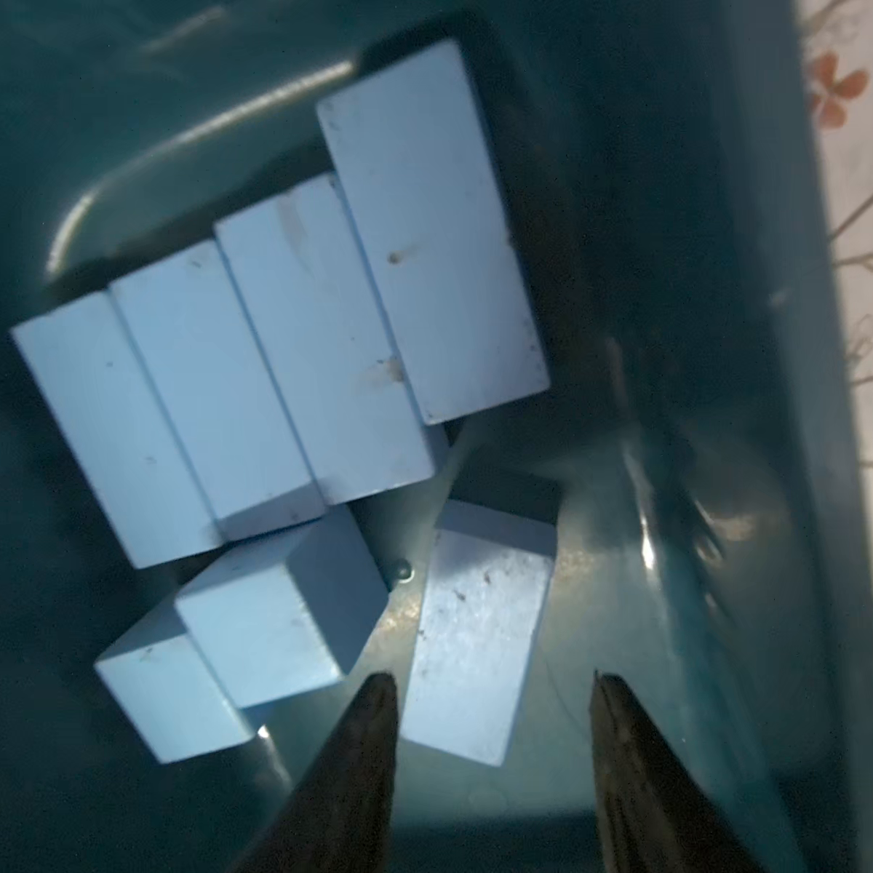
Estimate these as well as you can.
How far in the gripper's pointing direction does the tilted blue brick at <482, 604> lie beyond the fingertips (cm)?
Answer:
2.0 centimeters.
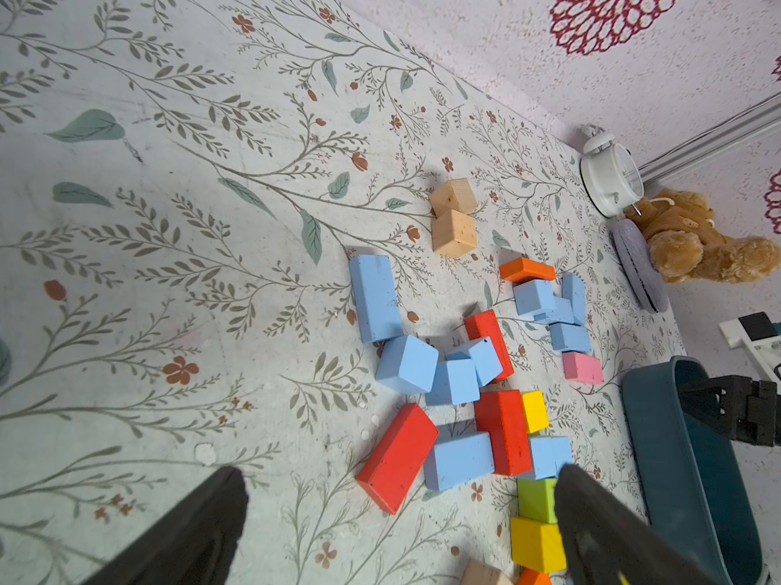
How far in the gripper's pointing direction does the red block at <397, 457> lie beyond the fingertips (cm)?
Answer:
8.8 centimeters.
